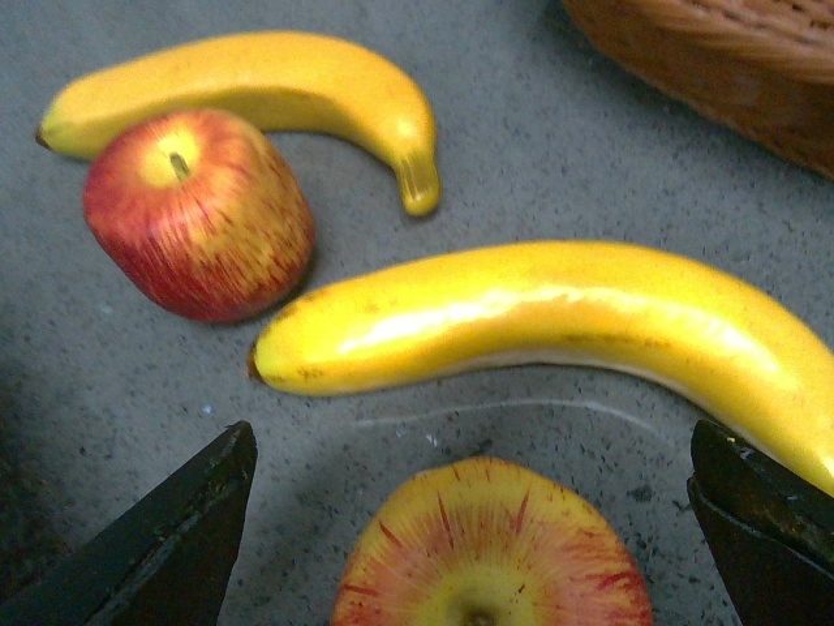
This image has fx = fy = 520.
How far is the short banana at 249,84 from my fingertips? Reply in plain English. The distance separating the short banana at 249,84 from the fingertips is 0.193 m.
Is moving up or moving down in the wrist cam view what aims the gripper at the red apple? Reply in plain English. In image space, the end effector points at the red apple after moving down.
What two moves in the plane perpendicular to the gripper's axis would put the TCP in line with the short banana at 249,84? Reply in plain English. To line the gripper up with the short banana at 249,84 in its own frame, it should move 0.081 m left and 0.046 m up.
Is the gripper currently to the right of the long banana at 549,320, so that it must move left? no
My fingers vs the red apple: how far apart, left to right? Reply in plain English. The lateral shift required before the jaws line up with the red apple is 0.005 m right.
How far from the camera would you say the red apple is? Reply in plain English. From where the picture was taken, the red apple is about 0.100 m away.
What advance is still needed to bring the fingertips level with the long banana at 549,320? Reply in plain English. The approach depth from the fingertips to the long banana at 549,320 is about 0.059 m.
